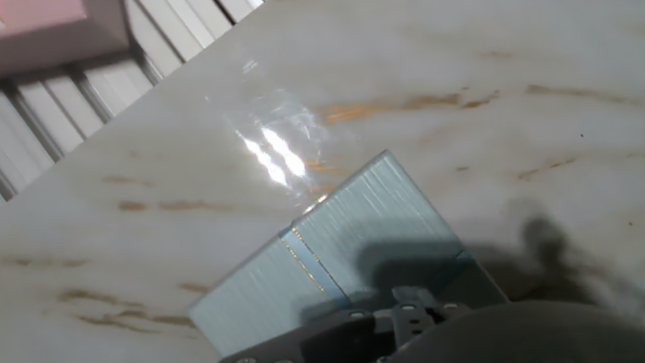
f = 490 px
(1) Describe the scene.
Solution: A dark gripper reaches over a pale blue, box-like object with a ribbon-like band edged in gold. It rests on a glossy, marble-patterned surface with brown veins and bright light reflections. A pink object sits in the upper left corner, on or above a ridged whitish surface.
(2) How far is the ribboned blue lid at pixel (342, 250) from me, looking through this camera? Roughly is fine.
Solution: 28 cm
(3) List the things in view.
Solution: Light blue box, dark gripper, marbled surface, pink object, ridged whitish surface
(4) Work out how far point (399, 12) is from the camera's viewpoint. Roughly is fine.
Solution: 36 cm
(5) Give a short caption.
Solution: Gripper over a light blue box
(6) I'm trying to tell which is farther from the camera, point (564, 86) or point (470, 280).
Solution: Point (564, 86)
